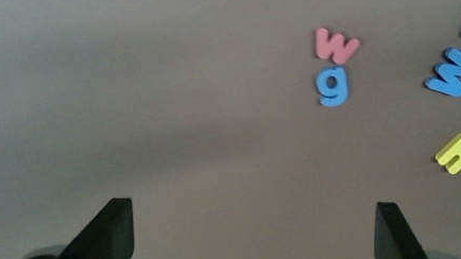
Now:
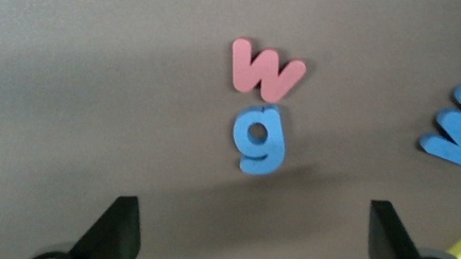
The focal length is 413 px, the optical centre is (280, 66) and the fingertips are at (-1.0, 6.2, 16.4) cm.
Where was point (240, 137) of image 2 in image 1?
[321, 85]
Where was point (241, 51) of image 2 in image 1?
[322, 35]
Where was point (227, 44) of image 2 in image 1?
[312, 30]
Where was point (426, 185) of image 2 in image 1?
[430, 108]
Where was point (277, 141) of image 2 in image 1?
[343, 86]
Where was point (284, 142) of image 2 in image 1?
[347, 87]
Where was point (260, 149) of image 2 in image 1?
[333, 91]
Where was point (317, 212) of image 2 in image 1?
[366, 127]
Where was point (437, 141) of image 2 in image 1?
[435, 81]
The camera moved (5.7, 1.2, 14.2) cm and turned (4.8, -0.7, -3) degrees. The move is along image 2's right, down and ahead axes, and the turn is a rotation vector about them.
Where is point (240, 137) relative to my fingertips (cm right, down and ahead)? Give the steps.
Match in image 1: (321, 85)
Lens distortion: small
Corrected for the turn = (321, 85) rotated by (-4.8, 0.7, 3) degrees = (324, 122)
Disparity in x = 324 - 240 = 84 px
Pixels from centre = 324 - 280 = 44 px
Depth = (focal length * move right - pixels from centre * move ahead) / disparity = (413 * 5.7 - 44 * 14.2) / 84 = (2354.1 - 624.8) / 84 = 1729.3 / 84 = 20.6 cm
Right of the camera = (x - centre x) * depth / focal length = (240 - 280) * 20.6 / 413 = -2.0 cm
Down from the camera = (y - centre y) * depth / focal length = (137 - 66) * 20.6 / 413 = 3.5 cm
From the fingertips = (right, down, depth) - fingertips = (-2.0, 3.5, 20.6) - (-1.0, 6.2, 16.4) = (-1.0, -2.7, 4.2) cm
Between the fingers? no
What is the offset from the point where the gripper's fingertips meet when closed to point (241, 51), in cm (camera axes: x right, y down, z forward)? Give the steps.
Match in image 1: (322, 35)
Lens distortion: small
Corrected for the turn = (322, 35) rotated by (-4.8, 0.7, 3) degrees = (328, 72)
Disparity in x = 328 - 241 = 87 px
Pixels from centre = 328 - 280 = 48 px
Depth = (focal length * move right - pixels from centre * move ahead) / disparity = (413 * 5.7 - 48 * 14.2) / 87 = (2354.1 - 681.6) / 87 = 1672.5 / 87 = 19.2 cm
Right of the camera = (x - centre x) * depth / focal length = (241 - 280) * 19.2 / 413 = -1.8 cm
Down from the camera = (y - centre y) * depth / focal length = (51 - 66) * 19.2 / 413 = -0.7 cm
From the fingertips = (right, down, depth) - fingertips = (-1.8, -0.7, 19.2) - (-1.0, 6.2, 16.4) = (-0.8, -6.9, 2.8) cm
Between the fingers? no
